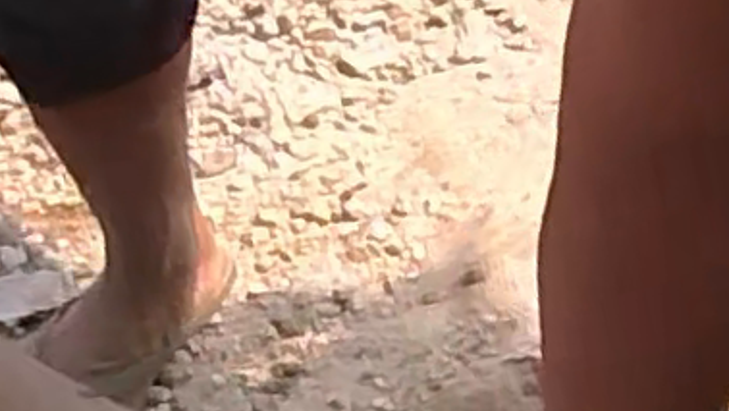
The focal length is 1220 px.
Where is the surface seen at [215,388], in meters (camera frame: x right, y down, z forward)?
(-0.117, 0.144, 0.973)

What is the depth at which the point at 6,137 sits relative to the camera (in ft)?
3.66

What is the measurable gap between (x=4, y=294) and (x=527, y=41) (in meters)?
0.57

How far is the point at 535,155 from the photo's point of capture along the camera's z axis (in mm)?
1139

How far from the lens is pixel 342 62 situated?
1226mm

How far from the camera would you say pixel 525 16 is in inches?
50.46

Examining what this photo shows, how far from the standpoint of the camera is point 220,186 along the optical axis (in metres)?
1.10

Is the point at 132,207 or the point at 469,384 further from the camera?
the point at 469,384

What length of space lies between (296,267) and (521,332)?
204 mm

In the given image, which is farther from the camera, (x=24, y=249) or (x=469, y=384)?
(x=24, y=249)

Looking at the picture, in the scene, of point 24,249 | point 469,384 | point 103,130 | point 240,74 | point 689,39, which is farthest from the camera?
point 240,74

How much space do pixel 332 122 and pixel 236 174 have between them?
112 millimetres

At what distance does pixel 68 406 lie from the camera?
0.60 metres

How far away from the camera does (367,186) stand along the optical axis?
3.647ft

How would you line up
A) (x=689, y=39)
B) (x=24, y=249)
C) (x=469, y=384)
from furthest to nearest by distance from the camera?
(x=24, y=249) → (x=469, y=384) → (x=689, y=39)

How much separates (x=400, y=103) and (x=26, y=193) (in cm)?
35.4

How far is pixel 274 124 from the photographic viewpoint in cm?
115.9

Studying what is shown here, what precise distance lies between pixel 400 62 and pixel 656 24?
0.87 m

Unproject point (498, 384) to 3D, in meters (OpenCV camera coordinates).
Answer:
(0.106, 0.141, 0.957)

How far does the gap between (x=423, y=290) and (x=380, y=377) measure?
0.10 meters

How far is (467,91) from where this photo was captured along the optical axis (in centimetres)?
120.5

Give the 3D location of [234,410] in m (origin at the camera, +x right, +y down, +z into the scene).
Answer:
(-0.101, 0.159, 0.957)

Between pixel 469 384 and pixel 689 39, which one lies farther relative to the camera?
pixel 469 384
